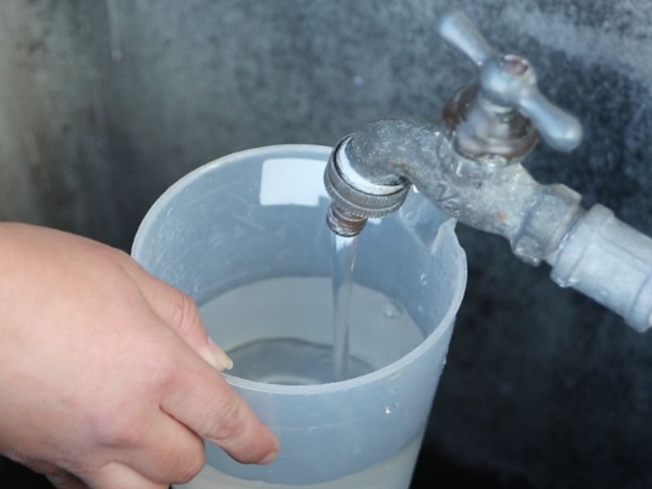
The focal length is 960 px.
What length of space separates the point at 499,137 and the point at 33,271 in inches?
8.4

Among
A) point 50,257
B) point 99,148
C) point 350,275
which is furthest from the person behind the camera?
point 99,148

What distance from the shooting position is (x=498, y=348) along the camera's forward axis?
0.74 meters

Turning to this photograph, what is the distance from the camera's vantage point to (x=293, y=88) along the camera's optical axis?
66 cm

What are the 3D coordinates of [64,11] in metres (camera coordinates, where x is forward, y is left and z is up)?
(0.62, 0.17, 0.15)

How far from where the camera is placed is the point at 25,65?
630 mm

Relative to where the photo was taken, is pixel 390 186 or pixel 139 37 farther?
pixel 139 37

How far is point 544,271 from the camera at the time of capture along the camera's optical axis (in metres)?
0.66

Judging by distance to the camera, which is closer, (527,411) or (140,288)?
(140,288)

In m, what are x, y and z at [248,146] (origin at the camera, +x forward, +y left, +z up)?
(0.71, 0.06, 0.07)

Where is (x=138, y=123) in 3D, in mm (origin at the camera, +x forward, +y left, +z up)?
(707, 138, 89)

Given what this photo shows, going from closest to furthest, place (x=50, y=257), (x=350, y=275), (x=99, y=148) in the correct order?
(x=50, y=257) < (x=350, y=275) < (x=99, y=148)

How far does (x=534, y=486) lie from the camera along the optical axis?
0.82m

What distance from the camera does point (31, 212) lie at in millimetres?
692

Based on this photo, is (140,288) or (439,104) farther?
(439,104)

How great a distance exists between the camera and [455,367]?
779 mm

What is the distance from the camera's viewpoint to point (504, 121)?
392 millimetres

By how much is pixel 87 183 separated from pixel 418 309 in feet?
0.91

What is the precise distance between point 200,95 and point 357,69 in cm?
12

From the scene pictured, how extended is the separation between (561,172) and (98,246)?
11.6 inches

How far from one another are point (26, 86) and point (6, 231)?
0.75 feet

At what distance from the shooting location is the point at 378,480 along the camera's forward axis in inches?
22.6

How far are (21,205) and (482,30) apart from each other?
1.12 ft
